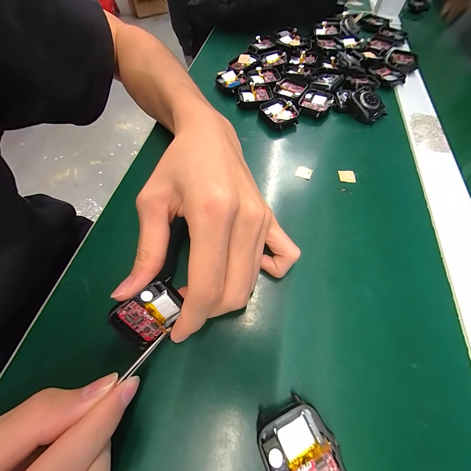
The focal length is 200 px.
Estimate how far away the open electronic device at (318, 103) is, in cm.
25.2
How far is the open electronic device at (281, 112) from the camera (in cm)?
24.3
